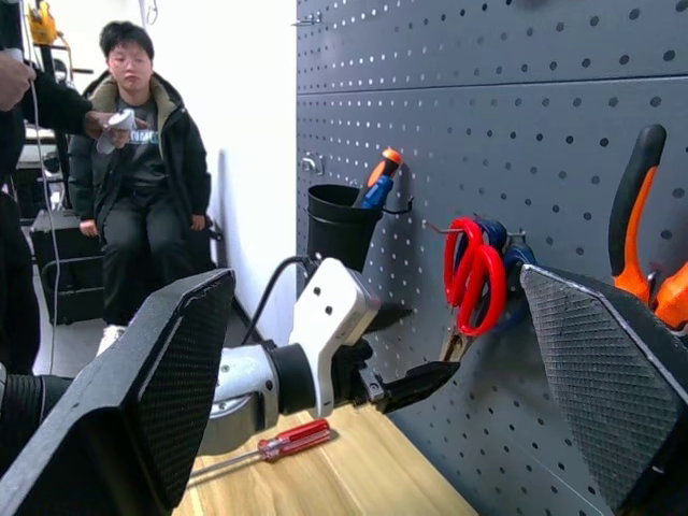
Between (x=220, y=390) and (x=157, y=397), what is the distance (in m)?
0.219

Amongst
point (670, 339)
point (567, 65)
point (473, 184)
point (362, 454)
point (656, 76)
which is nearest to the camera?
point (670, 339)

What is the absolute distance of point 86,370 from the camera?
0.064 metres

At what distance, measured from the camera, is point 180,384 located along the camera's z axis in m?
0.072

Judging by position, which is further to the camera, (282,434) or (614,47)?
(282,434)

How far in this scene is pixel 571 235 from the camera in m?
0.302

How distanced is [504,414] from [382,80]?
14.53 inches

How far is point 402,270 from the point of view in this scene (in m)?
0.493

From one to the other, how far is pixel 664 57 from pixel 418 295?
0.978 feet

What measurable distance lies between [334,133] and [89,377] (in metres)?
0.563

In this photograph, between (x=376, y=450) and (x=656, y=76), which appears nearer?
(x=656, y=76)

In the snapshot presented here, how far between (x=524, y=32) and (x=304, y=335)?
27.5 cm

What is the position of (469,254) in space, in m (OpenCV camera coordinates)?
(0.099, -0.002, 0.325)

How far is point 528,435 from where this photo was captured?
36.6 centimetres

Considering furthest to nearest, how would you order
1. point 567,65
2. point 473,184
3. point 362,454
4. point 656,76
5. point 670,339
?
point 362,454, point 473,184, point 567,65, point 656,76, point 670,339

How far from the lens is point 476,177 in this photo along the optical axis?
1.218ft

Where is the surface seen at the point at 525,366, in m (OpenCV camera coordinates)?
(0.156, 0.093, 0.356)

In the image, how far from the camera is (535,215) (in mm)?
325

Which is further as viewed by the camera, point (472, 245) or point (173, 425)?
point (472, 245)

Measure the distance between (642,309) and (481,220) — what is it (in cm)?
27.1

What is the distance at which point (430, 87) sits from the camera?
1.341ft

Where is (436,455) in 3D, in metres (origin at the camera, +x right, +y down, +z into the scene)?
(0.112, 0.230, 0.486)

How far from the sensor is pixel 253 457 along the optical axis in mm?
470
